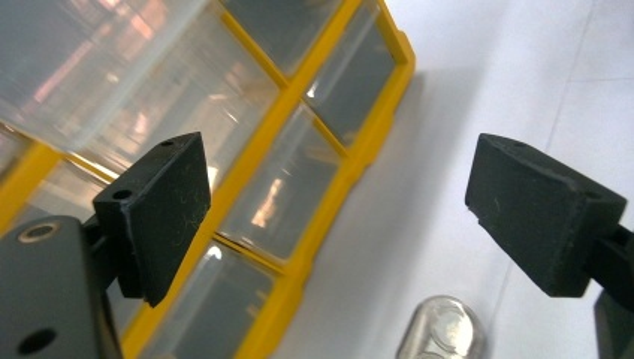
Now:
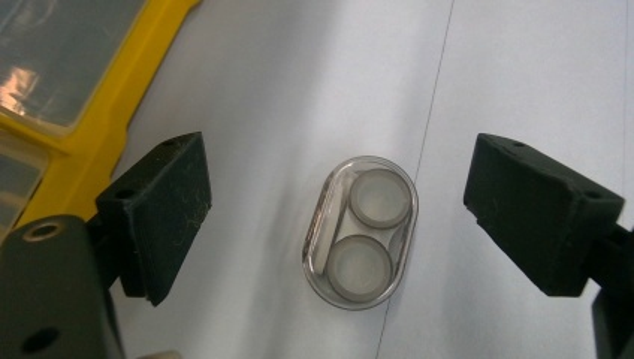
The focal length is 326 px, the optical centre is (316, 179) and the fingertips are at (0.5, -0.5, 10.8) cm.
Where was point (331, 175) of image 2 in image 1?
[418, 308]
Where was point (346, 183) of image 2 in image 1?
[429, 316]
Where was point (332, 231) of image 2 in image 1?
[420, 346]
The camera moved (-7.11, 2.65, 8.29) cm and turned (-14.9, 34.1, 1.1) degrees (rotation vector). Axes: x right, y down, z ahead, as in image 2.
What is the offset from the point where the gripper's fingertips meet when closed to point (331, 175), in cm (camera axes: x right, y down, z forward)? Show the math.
Same point in image 1: (418, 308)
Lens distortion: small
Corrected for the turn = (418, 308) rotated by (14.9, -34.1, -1.1) degrees = (218, 215)
Shift in x = 218 - 331 = -113 px
Pixels from centre = 218 - 316 = -98 px
Depth = (focal length * move right - pixels from centre * move ahead) / shift = (326 * (-7.11) - (-98) * 8.29) / (-113) = (-2317.86 - (-812.42)) / (-113) = -1505.44 / (-113) = 13.3 cm
Right of the camera = (x - centre x) * depth / focal length = (331 - 316) * 13.3 / 326 = 0.6 cm
Down from the camera = (y - centre y) * depth / focal length = (175 - 179) * 13.3 / 326 = -0.2 cm
From the fingertips = (right, down, depth) - fingertips = (0.6, -0.2, 13.3) - (0.5, -0.5, 10.8) = (0.1, 0.3, 2.5) cm
Is that point where the fingertips would close? no
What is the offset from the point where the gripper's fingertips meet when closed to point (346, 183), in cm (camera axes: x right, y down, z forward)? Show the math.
Same point in image 1: (429, 316)
Lens distortion: small
Corrected for the turn = (429, 316) rotated by (14.9, -34.1, -1.1) degrees = (228, 220)
Shift in x = 228 - 346 = -118 px
Pixels from centre = 228 - 316 = -88 px
Depth = (focal length * move right - pixels from centre * move ahead) / shift = (326 * (-7.11) - (-88) * 8.29) / (-118) = (-2317.86 - (-729.52)) / (-118) = -1588.34 / (-118) = 13.5 cm
Right of the camera = (x - centre x) * depth / focal length = (346 - 316) * 13.5 / 326 = 1.2 cm
Down from the camera = (y - centre y) * depth / focal length = (183 - 179) * 13.5 / 326 = 0.2 cm
From the fingertips = (right, down, depth) - fingertips = (1.2, 0.2, 13.5) - (0.5, -0.5, 10.8) = (0.7, 0.7, 2.7) cm
Is that point where the fingertips would close? no
